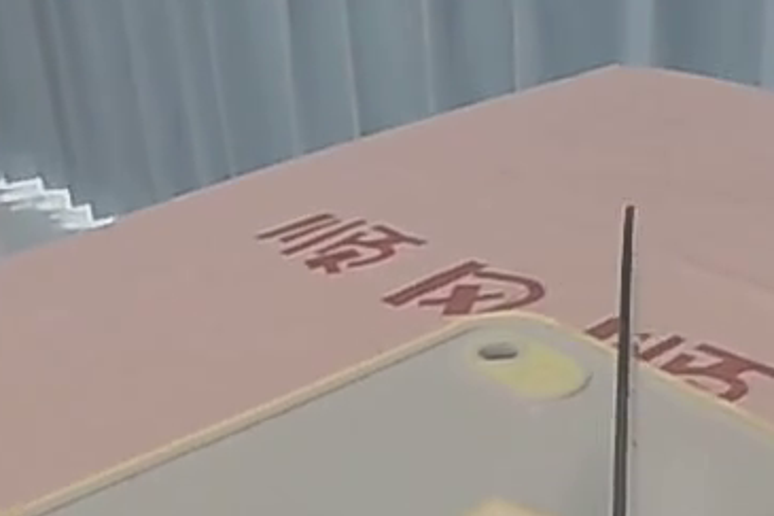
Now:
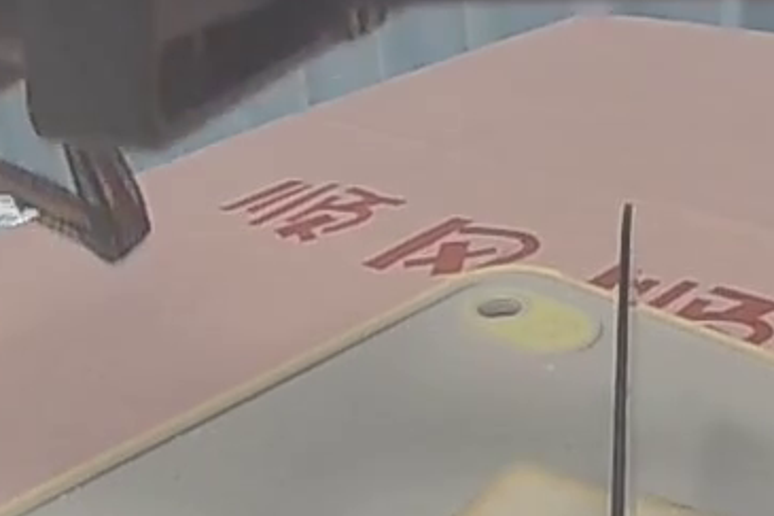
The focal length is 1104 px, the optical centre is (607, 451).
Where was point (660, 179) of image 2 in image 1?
[663, 230]
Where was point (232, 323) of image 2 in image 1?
[256, 348]
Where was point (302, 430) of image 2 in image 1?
[308, 452]
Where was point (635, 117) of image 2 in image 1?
[651, 173]
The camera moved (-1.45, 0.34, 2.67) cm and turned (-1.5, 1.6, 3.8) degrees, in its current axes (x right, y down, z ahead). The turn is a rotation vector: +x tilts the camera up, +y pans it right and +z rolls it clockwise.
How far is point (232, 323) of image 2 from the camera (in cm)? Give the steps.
In image 1: (256, 348)
Lens distortion: too large to triangulate
Depth by eye: about 32.6 cm
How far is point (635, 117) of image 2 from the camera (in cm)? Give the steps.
In image 1: (651, 173)
Lens distortion: small
With the camera's turn undone = (651, 173) rotated by (1.5, -1.6, -3.8) degrees = (601, 141)
Parallax in x = 601 - 635 = -34 px
Pixels from centre = 601 - 607 = -6 px
Depth = (focal length * move right - pixels from centre * move ahead) / parallax = (1104 * (-1.45) - (-6) * 2.67) / (-34) = (-1600.8 - (-16.02)) / (-34) = -1584.78 / (-34) = 46.6 cm
